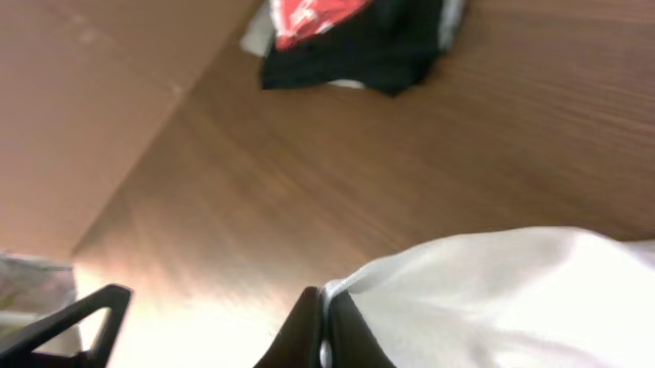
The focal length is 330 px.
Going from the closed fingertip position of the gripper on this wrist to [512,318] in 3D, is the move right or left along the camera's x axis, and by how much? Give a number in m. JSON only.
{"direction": "right", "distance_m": 0.130}

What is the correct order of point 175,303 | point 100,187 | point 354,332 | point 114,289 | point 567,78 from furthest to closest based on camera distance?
point 100,187, point 175,303, point 567,78, point 114,289, point 354,332

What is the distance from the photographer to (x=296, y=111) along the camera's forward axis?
1.454ft

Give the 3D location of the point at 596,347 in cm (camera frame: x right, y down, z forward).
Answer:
(16.8, 10.2, 20.4)

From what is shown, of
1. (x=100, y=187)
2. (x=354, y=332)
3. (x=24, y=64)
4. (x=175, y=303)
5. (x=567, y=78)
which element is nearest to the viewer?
(x=354, y=332)

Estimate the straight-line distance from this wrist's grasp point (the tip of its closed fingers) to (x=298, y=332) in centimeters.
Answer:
3.0

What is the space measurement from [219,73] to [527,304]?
58.2 cm

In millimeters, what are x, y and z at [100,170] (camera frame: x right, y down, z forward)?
(-423, -24, 623)

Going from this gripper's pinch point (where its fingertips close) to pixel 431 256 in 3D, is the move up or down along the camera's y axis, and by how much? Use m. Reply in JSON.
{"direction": "down", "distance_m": 0.025}

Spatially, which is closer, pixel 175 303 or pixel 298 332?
pixel 298 332

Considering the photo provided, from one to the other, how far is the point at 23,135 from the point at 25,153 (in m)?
0.032

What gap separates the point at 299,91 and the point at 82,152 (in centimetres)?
43.0

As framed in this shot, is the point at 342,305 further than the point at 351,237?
No

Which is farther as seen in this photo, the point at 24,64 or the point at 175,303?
the point at 24,64

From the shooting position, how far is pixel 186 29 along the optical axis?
0.598 metres

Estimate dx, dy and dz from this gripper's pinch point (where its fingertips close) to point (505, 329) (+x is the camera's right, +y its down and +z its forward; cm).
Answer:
(12.5, 6.7, 13.2)

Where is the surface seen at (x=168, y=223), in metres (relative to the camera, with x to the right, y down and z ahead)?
(-0.234, 0.061, 0.495)

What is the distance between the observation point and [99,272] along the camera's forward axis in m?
0.545

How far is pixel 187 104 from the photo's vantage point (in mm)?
625

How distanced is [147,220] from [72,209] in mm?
214

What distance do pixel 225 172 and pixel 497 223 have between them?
0.352 m

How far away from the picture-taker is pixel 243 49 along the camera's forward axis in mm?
598

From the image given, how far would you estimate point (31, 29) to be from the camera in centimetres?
48.8

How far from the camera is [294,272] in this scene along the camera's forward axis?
0.338 metres

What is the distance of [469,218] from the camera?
10.59 inches

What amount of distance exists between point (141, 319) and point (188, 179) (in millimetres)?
205

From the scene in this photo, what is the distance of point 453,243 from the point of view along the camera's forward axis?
10.47 inches
